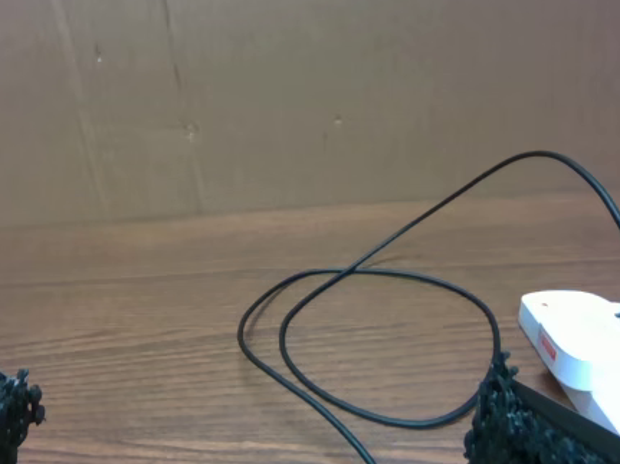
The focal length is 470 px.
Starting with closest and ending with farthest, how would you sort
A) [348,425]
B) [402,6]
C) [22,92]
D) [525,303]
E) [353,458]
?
[353,458]
[348,425]
[525,303]
[402,6]
[22,92]

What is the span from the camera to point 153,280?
49.5cm

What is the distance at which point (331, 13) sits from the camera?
0.538m

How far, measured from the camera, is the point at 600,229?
1.732 feet

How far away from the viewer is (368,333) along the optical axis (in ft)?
1.302

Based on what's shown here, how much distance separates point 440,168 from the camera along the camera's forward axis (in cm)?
61.8

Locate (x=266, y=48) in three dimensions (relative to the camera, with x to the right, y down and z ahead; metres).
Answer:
(-0.053, -0.221, 0.554)

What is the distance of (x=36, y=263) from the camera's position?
55.1cm

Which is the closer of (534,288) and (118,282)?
(534,288)

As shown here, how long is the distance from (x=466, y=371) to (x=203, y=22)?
465mm

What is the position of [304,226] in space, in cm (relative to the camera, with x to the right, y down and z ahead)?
(-0.9, -0.7, 59.0)

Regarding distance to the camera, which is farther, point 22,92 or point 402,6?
point 22,92

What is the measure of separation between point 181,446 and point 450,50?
49.8 centimetres

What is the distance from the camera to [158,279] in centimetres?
49.8

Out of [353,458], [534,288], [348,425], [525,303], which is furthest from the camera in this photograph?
[534,288]

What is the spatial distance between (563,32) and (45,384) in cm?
63.3

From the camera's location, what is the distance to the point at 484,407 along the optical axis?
3.86 inches

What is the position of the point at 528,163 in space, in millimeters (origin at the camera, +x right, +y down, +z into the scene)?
(269, -86, 614)

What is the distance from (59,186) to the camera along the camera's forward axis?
633 mm

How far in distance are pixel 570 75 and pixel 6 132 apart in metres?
0.719

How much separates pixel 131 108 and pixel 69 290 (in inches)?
9.82

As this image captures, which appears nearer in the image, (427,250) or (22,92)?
(427,250)

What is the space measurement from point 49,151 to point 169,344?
383 mm
